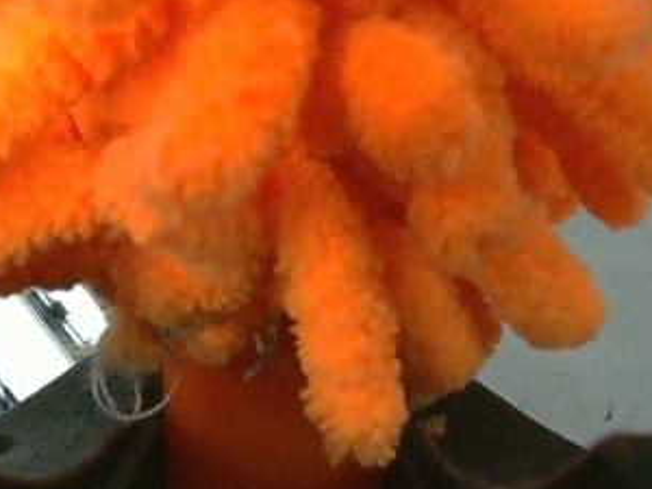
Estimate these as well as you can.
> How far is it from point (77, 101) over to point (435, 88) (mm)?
27 millimetres
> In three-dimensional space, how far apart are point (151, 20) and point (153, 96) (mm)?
6 millimetres
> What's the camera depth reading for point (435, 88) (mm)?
64 millimetres
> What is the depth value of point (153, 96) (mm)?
65 millimetres
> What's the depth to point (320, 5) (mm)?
69 millimetres
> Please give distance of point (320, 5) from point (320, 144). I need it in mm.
12 millimetres
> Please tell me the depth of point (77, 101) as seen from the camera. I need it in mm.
65 millimetres
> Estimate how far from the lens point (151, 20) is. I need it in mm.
65 millimetres
